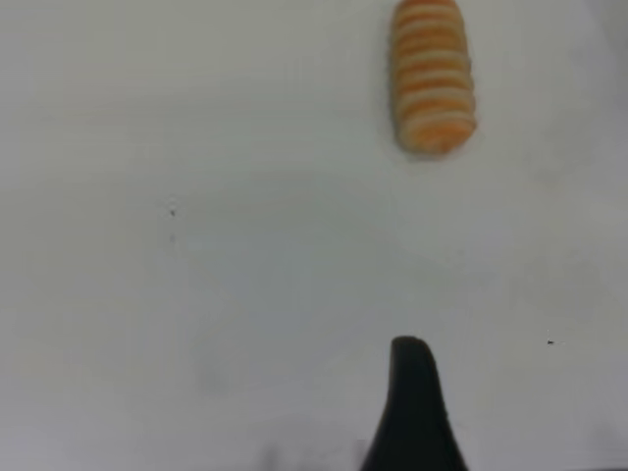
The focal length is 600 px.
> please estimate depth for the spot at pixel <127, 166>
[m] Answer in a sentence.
The camera sees the spot at pixel <127, 166> at a depth of 0.480 metres.
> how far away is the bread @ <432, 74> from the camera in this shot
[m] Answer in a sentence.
The range from the camera to the bread @ <432, 74> is 0.468 metres.
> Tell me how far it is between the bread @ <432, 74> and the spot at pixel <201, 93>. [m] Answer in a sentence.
The distance separating the bread @ <432, 74> and the spot at pixel <201, 93> is roughly 0.190 metres.
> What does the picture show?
A ridged orange-brown, bread-like item lies on a whitish surface, with a dark gripper part poking in from the bottom edge.
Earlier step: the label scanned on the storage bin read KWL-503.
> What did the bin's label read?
KWL-503
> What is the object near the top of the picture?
A ridged, orange-brown bread-like item
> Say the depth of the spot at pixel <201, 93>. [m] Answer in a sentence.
The range from the camera to the spot at pixel <201, 93> is 0.505 metres.
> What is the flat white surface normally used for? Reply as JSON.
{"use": "placing things on"}
